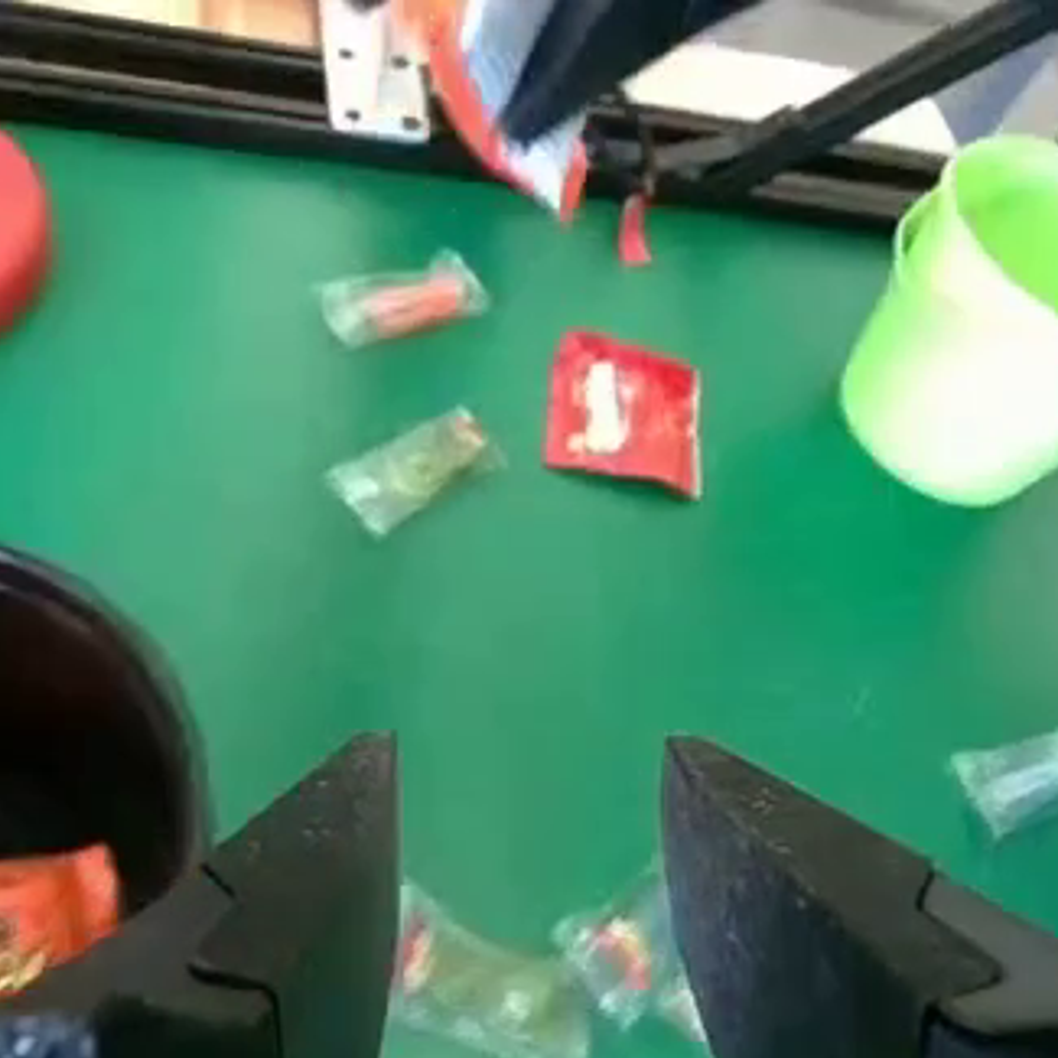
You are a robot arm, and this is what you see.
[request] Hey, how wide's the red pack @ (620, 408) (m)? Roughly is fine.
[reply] 0.07 metres
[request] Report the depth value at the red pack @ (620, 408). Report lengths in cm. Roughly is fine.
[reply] 49 centimetres
